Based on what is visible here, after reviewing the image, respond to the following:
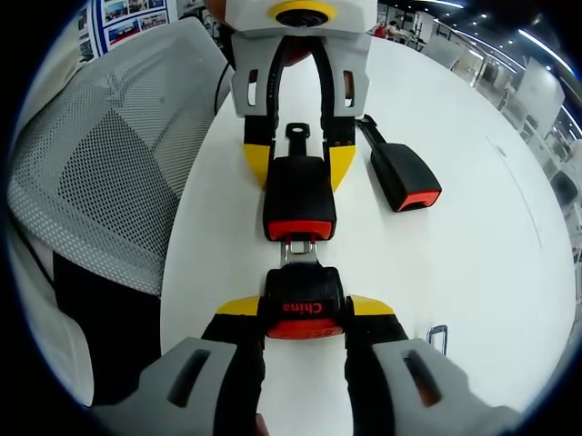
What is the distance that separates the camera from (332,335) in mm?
105

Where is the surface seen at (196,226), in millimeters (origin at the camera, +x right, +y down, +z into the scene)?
(-88, 8, 154)

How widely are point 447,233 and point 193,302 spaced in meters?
0.24

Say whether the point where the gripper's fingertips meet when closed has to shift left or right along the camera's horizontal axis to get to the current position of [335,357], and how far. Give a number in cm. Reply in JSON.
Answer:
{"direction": "right", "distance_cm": 2.3}

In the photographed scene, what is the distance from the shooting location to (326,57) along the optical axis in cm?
9.5

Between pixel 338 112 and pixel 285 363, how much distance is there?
0.592 feet

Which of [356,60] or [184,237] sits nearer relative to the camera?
[356,60]

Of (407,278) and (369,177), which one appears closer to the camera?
(407,278)

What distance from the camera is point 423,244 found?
0.485 ft

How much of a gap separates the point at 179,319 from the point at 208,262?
2.14 inches

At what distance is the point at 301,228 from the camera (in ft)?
0.44

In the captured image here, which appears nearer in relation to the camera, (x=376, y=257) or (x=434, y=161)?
(x=376, y=257)

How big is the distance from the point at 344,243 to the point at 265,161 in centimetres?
9.0

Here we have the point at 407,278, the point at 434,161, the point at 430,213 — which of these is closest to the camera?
the point at 407,278

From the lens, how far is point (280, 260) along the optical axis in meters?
0.14

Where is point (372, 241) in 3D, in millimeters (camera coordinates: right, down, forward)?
(63, 20, 150)

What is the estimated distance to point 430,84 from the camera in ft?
1.14

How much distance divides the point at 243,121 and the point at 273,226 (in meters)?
0.18

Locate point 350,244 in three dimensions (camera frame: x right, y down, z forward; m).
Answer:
(0.043, 0.022, 0.149)

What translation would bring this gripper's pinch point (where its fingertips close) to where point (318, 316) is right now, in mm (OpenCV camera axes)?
(9, -3, -22)

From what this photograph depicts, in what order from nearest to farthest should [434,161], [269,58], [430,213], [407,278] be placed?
[269,58], [407,278], [430,213], [434,161]

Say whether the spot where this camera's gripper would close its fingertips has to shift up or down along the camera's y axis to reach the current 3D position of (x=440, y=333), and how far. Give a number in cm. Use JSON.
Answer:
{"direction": "down", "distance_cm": 3.8}

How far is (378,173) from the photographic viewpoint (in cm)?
17.6

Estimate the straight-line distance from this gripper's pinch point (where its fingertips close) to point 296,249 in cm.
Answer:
4.1

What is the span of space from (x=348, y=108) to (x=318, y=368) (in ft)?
0.61

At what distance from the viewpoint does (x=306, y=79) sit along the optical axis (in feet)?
1.01

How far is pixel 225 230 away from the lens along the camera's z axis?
0.503 ft
